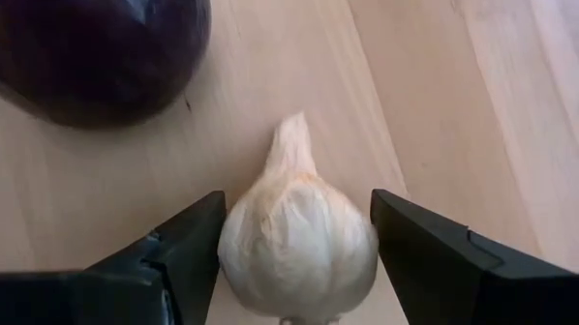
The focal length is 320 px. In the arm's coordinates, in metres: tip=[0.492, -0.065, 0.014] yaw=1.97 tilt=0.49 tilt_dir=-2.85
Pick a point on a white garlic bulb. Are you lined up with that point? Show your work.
White garlic bulb: pixel (296, 237)
Spot straight below the gripper: (299, 206)
Offset right in the image ~ -0.005 m
Offset up in the image ~ -0.007 m
Image right, in the arm's axes = (cos(yaw), sin(yaw)) = (cos(1.97), sin(1.97)) = (-0.389, 0.921)
Image up, in the arm's axes = (-sin(yaw), cos(yaw)) = (-0.921, -0.389)
Move = offset right * image right + offset up * image up = -0.005 * (-0.389, 0.921) + (-0.007) * (-0.921, -0.389) = (0.008, -0.002) m
New position = tip + move = (0.492, -0.065) + (0.008, -0.002) = (0.500, -0.067) m
Distance to move = sqrt(0.008**2 + (-0.002)**2) = 0.008 m
Lined up (within 0.02 m)? 0.008 < 0.02, so yes
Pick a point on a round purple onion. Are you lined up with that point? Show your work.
Round purple onion: pixel (81, 40)
Spot straight below the gripper: (299, 206)
Offset right in the image ~ -0.056 m
Offset up in the image ~ 0.039 m
Image right, in the arm's axes = (cos(yaw), sin(yaw)) = (cos(1.97), sin(1.97)) = (-0.389, 0.921)
Image up, in the arm's axes = (-sin(yaw), cos(yaw)) = (-0.921, -0.389)
Move = offset right * image right + offset up * image up = -0.056 * (-0.389, 0.921) + 0.039 * (-0.921, -0.389) = (-0.014, -0.067) m
New position = tip + move = (0.492, -0.065) + (-0.014, -0.067) = (0.478, -0.132) m
Distance to move = sqrt((-0.014)**2 + (-0.067)**2) = 0.068 m
Lined up (within 0.02 m)? 0.068 >= 0.02, so no
